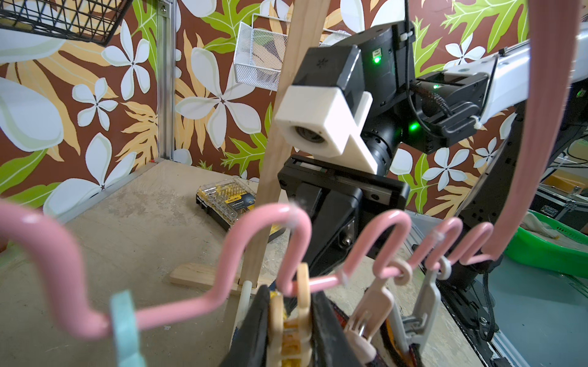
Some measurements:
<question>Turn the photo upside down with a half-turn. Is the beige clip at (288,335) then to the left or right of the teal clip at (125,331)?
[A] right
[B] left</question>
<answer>[B]</answer>
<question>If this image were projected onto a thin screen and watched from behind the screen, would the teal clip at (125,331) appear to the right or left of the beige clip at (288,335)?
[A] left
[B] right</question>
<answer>[B]</answer>
